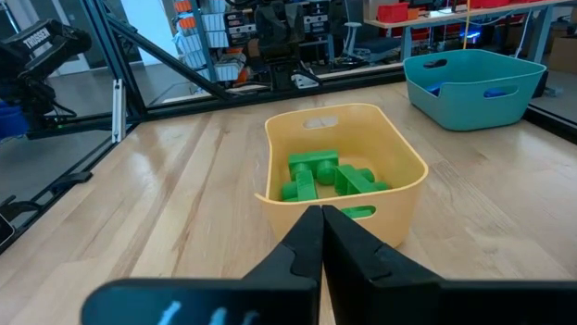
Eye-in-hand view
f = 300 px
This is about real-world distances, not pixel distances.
Between the spot at 540,202 and the spot at 42,119, what's the distance? -> About 93.6 cm.
How far does the spot at 532,202 lie from the point of view of this shot? -> About 28.7 cm.
need distance the spot at 74,165 to the spot at 532,202 -> About 68.1 cm.
Give me the depth of the spot at 119,129. -> About 63.1 cm.
